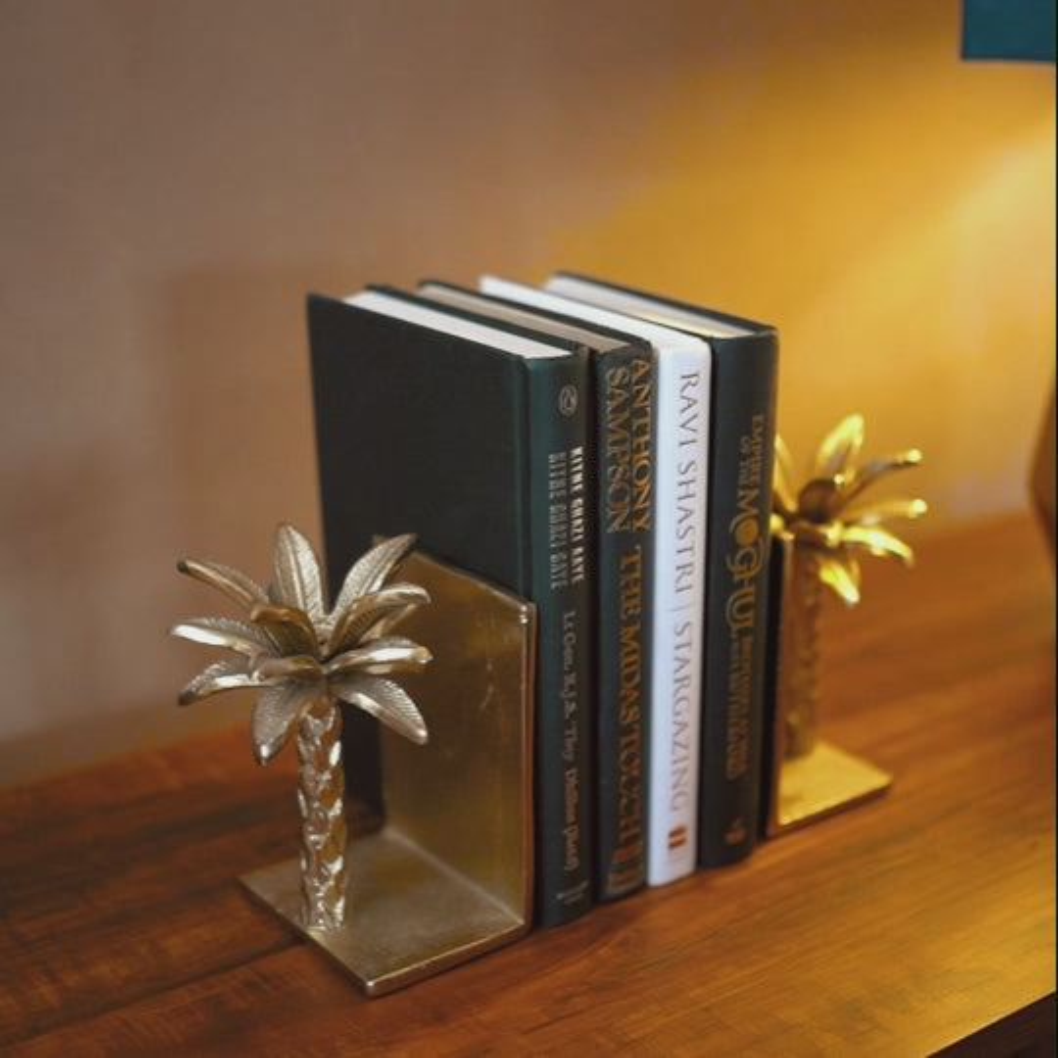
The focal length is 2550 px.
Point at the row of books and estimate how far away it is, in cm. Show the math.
Pixel: (584, 537)
Edge pixels: (479, 290), (708, 861)
Size in the image = √((708 - 479)² + (861 - 290)²) = 615 px
True size ≈ 25.5 cm
Depth = focal length · true size / size in the image = 2550 · 25.5 / 615 = 105.7 cm
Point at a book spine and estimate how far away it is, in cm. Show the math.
Pixel: (561, 631)
Edge pixels: (561, 357), (565, 917)
Size in the image = √((565 - 561)² + (917 - 357)²) = 560 px
True size ≈ 22.6 cm
Depth = focal length · true size / size in the image = 2550 · 22.6 / 560 = 102.9 cm
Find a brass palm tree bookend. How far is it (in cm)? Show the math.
Pixel: (428, 782)
Edge pixels: (290, 528), (447, 966)
Size in the image = √((447 - 290)² + (966 - 528)²) = 465 px
True size ≈ 19.1 cm
Depth = focal length · true size / size in the image = 2550 · 19.1 / 465 = 104.7 cm
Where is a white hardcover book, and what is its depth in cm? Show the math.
Pixel: (669, 565)
Edge pixels: (645, 324), (692, 870)
Size in the image = √((692 - 645)² + (870 - 324)²) = 548 px
True size ≈ 22.9 cm
Depth = focal length · true size / size in the image = 2550 · 22.9 / 548 = 106.6 cm
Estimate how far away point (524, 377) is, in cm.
99.5
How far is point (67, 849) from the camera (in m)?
1.116
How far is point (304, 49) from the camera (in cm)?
117.7
